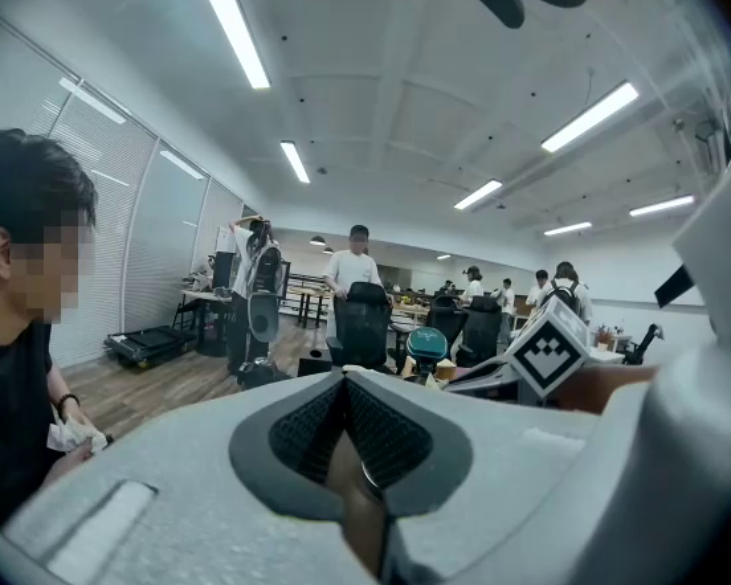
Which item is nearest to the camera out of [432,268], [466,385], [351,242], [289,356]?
[466,385]

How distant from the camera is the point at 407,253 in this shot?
498.4cm

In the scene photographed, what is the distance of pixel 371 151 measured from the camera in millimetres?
3491

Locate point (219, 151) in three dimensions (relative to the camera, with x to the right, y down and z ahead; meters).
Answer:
(-2.270, -2.196, 2.208)

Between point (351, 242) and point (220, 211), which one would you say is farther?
point (220, 211)

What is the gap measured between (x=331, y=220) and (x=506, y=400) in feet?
15.551

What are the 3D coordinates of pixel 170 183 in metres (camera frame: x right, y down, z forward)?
(-2.325, -1.276, 1.539)

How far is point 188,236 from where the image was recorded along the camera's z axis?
6.910 feet

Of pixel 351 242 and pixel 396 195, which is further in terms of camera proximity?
pixel 396 195

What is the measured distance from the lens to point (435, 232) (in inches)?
184.55

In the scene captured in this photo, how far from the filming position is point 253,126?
2.565m

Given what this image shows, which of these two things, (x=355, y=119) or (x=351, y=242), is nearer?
(x=351, y=242)

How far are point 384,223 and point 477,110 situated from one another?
2947 millimetres

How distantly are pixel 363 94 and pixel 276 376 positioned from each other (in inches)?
138.62

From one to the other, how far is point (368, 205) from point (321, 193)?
46.86 inches

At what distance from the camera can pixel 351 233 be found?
1901 mm

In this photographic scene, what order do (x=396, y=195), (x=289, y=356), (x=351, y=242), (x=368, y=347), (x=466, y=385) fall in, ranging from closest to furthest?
(x=466, y=385) → (x=368, y=347) → (x=351, y=242) → (x=289, y=356) → (x=396, y=195)

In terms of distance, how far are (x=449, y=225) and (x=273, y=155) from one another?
445.8cm

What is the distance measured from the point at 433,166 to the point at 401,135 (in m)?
1.056

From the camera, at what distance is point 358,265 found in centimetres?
193.7

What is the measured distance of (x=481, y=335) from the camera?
210.6 cm

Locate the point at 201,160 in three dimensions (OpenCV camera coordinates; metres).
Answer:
(-2.291, -1.841, 1.933)

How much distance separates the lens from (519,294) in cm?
526.0
